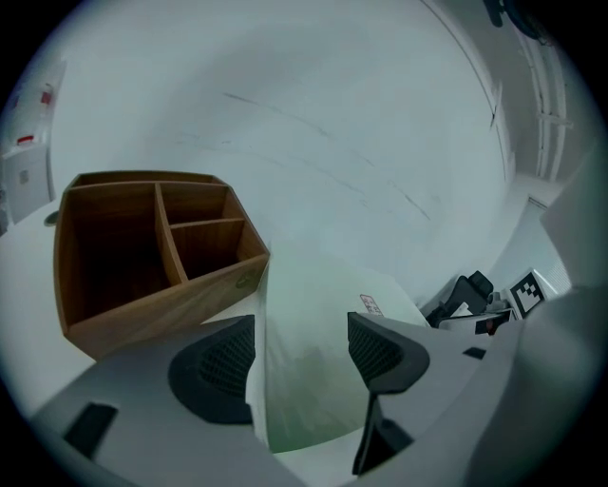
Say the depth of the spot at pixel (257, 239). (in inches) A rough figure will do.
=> It's 7 inches away.
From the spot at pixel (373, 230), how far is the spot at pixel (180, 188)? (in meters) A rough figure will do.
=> The distance is about 0.65 meters.
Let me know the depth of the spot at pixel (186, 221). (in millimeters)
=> It's about 162 millimeters away.
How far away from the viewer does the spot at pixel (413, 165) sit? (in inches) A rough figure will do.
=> Depth: 18 inches.
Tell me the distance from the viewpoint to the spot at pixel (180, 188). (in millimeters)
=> Around 134 millimeters.
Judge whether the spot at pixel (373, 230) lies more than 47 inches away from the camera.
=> No.
